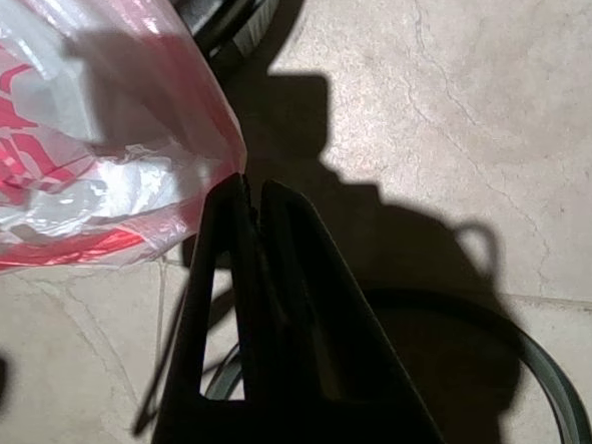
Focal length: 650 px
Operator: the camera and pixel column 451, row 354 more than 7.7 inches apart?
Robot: yes
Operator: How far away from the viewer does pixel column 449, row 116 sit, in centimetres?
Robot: approximately 41.2 centimetres
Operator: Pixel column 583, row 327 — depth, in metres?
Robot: approximately 0.433 metres
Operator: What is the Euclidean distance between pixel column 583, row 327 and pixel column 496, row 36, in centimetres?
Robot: approximately 18.9 centimetres
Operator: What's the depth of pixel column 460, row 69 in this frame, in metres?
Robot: approximately 0.408 metres
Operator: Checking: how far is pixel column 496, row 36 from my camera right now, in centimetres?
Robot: approximately 40.6 centimetres
